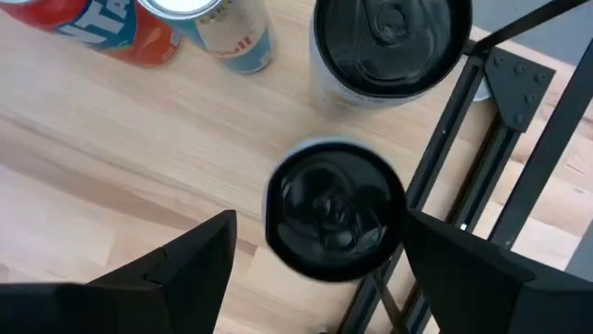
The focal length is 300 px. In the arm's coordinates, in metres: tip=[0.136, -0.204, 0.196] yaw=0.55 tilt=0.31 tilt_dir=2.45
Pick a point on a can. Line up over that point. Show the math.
Can: at (225, 24)
Going straight down, the gripper lands at: (324, 176)
Offset right in the image ≈ -0.049 m
Offset up in the image ≈ 0.088 m
Image right, in the arm's axes = (cos(yaw), sin(yaw)) = (cos(0.55), sin(0.55)) = (0.853, 0.523)
Image up, in the arm's axes = (-sin(yaw), cos(yaw)) = (-0.523, 0.853)
Move = offset right × image right + offset up × image up = -0.049 × (0.853, 0.523) + 0.088 × (-0.523, 0.853) = (-0.088, 0.049) m
New position = tip + move = (0.136, -0.204) + (-0.088, 0.049) = (0.048, -0.155) m
Length of the move = √((-0.088)² + 0.049²) = 0.101 m
Lined up already (within 0.02 m)? 0.101 ≥ 0.02, so no
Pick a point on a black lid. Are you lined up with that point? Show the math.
Black lid: at (392, 42)
Going straight down, the gripper lands at: (324, 176)
Offset right in the image ≈ 0.024 m
Offset up in the image ≈ 0.064 m
Image right, in the arm's axes = (cos(yaw), sin(yaw)) = (cos(0.55), sin(0.55)) = (0.853, 0.523)
Image up, in the arm's axes = (-sin(yaw), cos(yaw)) = (-0.523, 0.853)
Move = offset right × image right + offset up × image up = 0.024 × (0.853, 0.523) + 0.064 × (-0.523, 0.853) = (-0.013, 0.067) m
New position = tip + move = (0.136, -0.204) + (-0.013, 0.067) = (0.123, -0.137) m
Length of the move = √((-0.013)² + 0.067²) = 0.068 m
Lined up (within 0.02 m)? 0.068 ≥ 0.02, so no
